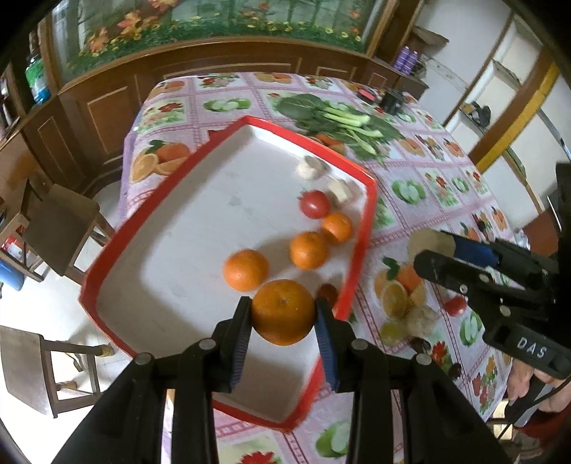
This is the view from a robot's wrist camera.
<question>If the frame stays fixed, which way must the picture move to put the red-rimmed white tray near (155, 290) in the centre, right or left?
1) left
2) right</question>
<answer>2</answer>
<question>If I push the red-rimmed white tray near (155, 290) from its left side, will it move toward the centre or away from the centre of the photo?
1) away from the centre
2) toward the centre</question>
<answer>2</answer>
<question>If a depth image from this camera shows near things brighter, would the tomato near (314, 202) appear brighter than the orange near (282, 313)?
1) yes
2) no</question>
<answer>2</answer>
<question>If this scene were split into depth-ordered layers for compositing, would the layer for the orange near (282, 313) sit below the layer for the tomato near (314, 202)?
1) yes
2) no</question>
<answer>2</answer>
